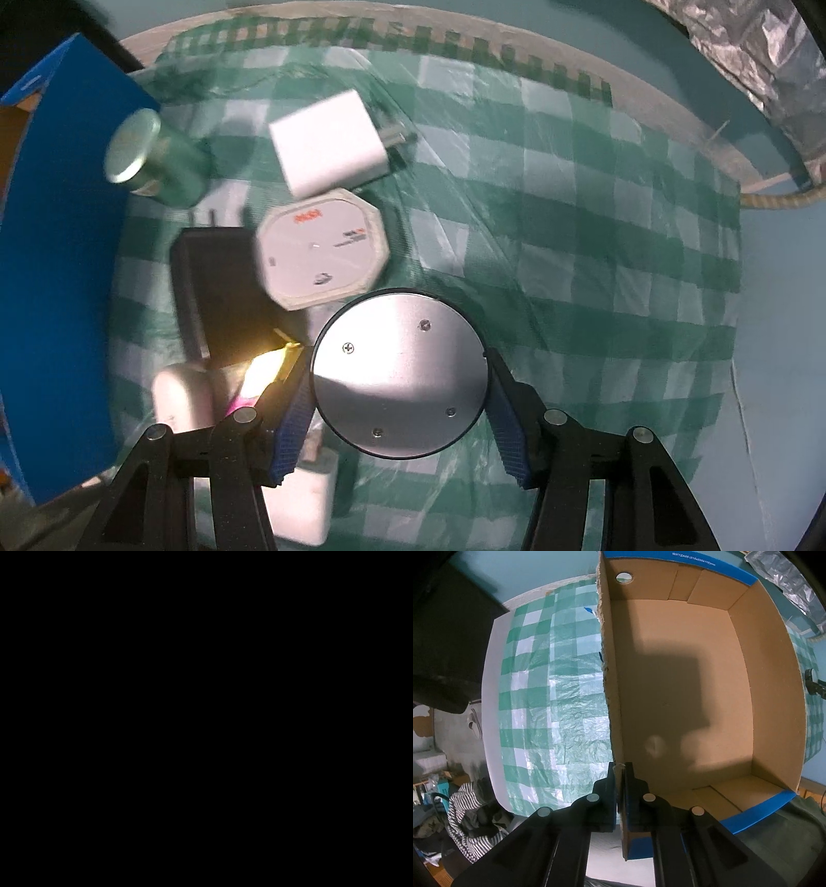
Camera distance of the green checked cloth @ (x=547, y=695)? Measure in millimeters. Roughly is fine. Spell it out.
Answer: Two hundred two millimetres
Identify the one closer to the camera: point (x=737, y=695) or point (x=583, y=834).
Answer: Point (x=583, y=834)
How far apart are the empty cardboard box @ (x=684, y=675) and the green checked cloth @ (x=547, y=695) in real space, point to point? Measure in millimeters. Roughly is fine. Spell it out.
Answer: One hundred eighty-nine millimetres
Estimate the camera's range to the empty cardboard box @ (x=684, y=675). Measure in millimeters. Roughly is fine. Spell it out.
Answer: One hundred ninety-two millimetres
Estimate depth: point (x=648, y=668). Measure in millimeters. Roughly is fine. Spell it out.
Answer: One hundred ninety-four millimetres
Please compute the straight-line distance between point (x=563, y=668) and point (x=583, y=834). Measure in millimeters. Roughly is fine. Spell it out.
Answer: Two hundred one millimetres
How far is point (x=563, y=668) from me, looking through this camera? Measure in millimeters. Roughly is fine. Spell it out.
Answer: Two hundred millimetres
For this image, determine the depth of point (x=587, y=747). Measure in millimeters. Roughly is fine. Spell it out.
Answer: Two hundred two millimetres
